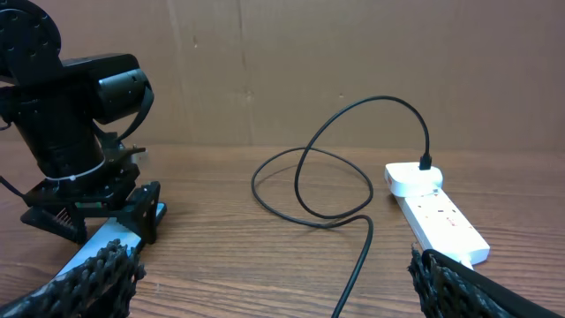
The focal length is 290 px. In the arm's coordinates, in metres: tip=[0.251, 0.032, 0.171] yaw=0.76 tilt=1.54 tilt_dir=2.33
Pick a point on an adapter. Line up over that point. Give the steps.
Adapter: at (413, 179)
Spot straight below the gripper: below the picture
Gap right in the picture ~ 0.174 m
Gap up in the picture ~ 0.265 m
Picture right, in the arm's axes = (cos(yaw), sin(yaw)) = (cos(0.76), sin(0.76)) = (0.725, 0.689)
Picture up, in the arm's axes = (-sin(yaw), cos(yaw)) = (-0.689, 0.725)
Move = gap right * picture right + gap up * picture up = 0.174 * (0.725, 0.689) + 0.265 * (-0.689, 0.725) = (-0.056, 0.312) m
Goal = tip + move = (0.251, 0.032) + (-0.056, 0.312) = (0.195, 0.344) m
Length of the move = sqrt((-0.056)**2 + 0.312**2) = 0.317 m
Already lined up (within 0.02 m)? 0.317 >= 0.02, so no
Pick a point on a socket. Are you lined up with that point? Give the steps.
Socket: at (441, 220)
Spot straight below the gripper: below the picture
Gap right in the picture ~ 0.189 m
Gap up in the picture ~ 0.209 m
Picture right, in the arm's axes = (cos(yaw), sin(yaw)) = (cos(0.76), sin(0.76)) = (0.725, 0.689)
Picture up, in the arm's axes = (-sin(yaw), cos(yaw)) = (-0.689, 0.725)
Move = gap right * picture right + gap up * picture up = 0.189 * (0.725, 0.689) + 0.209 * (-0.689, 0.725) = (-0.007, 0.282) m
Goal = tip + move = (0.251, 0.032) + (-0.007, 0.282) = (0.244, 0.314) m
Length of the move = sqrt((-0.007)**2 + 0.282**2) = 0.282 m
Lined up (within 0.02 m)? 0.282 >= 0.02, so no
